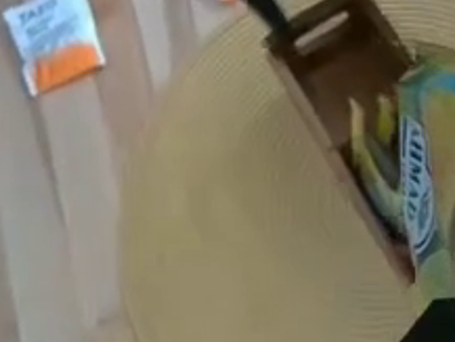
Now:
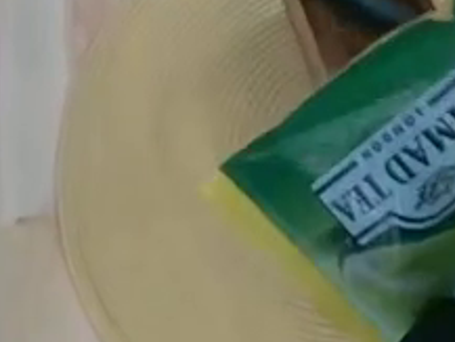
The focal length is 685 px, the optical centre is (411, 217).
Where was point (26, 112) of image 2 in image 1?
[88, 227]
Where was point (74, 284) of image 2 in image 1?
out of view
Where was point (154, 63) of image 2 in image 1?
[188, 161]
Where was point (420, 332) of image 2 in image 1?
on the gripper
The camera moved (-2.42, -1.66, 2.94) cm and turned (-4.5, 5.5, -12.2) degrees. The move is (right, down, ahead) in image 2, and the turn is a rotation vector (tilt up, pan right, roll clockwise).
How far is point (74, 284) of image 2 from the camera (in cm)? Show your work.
Match in image 1: out of view, so can't triangulate
Depth: about 40.0 cm
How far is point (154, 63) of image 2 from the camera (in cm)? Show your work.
Match in image 1: (188, 161)
Lens distortion: small
Corrected for the turn = (188, 161) rotated by (4.5, -5.5, 12.2) degrees = (134, 48)
Shift in x = 134 - 154 = -20 px
Pixels from centre = 134 - 411 = -277 px
Depth = (focal length * move right - pixels from centre * move ahead) / shift = (685 * (-2.42) - (-277) * 2.94) / (-20) = (-1657.7 - (-814.38)) / (-20) = -843.32 / (-20) = 42.2 cm
